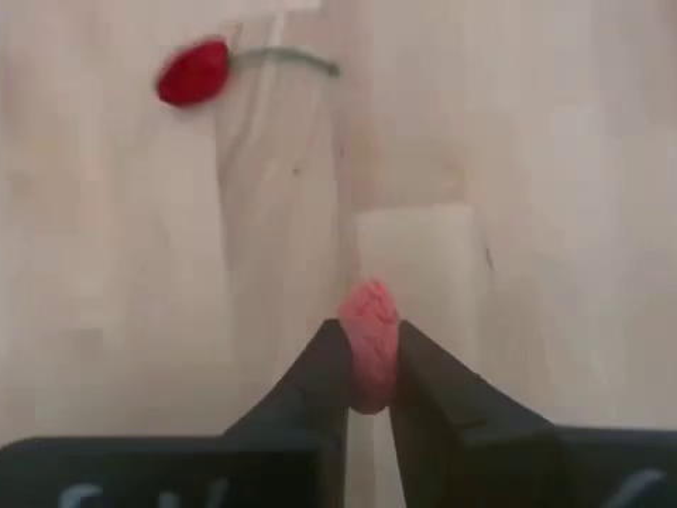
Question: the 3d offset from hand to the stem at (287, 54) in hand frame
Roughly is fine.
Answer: 25 millimetres to the left, 67 millimetres up and 94 millimetres forward

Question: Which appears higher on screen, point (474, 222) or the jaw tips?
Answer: point (474, 222)

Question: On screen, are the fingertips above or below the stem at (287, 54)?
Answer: below

